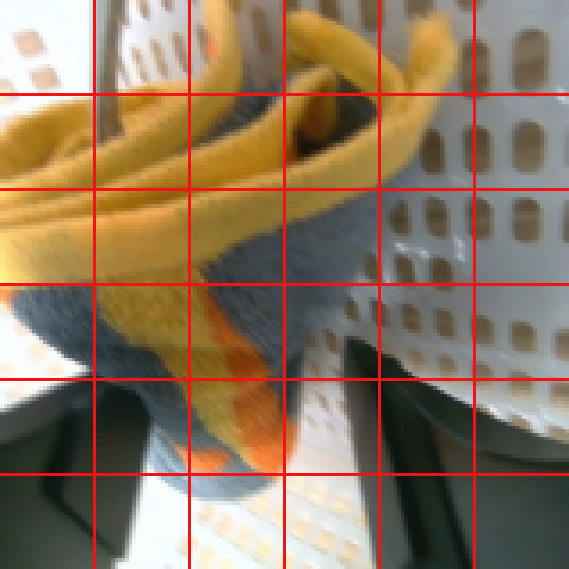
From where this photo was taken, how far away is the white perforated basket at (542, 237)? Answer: ~0.102 m.
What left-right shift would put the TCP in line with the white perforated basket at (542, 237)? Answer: 0.065 m right.
